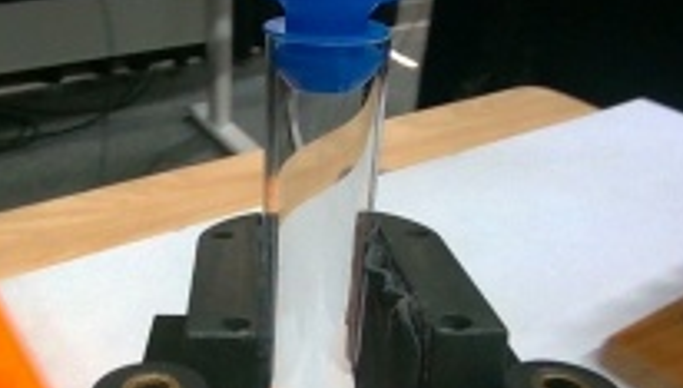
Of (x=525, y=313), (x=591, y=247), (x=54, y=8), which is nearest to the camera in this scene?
(x=525, y=313)

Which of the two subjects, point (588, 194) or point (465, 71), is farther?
point (465, 71)

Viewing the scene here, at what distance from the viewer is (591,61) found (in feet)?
4.40

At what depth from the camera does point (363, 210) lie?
0.255 ft

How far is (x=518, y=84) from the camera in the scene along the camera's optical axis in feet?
4.94

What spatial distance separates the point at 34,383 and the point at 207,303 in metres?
0.16

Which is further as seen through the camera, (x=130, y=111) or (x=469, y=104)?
(x=130, y=111)

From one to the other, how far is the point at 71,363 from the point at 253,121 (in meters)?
1.75

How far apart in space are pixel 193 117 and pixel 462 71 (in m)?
0.76

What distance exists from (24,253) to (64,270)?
5.9 centimetres

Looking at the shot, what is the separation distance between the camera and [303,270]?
0.08 metres

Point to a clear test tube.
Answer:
(313, 290)

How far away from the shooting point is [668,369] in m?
0.30

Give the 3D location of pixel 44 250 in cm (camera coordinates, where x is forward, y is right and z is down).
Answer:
(38.4, -16.6, 3.1)

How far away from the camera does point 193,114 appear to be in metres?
1.97

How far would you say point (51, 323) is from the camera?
30.3cm

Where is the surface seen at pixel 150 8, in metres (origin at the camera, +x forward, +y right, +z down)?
(1.695, -0.453, -0.437)

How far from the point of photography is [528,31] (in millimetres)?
1461
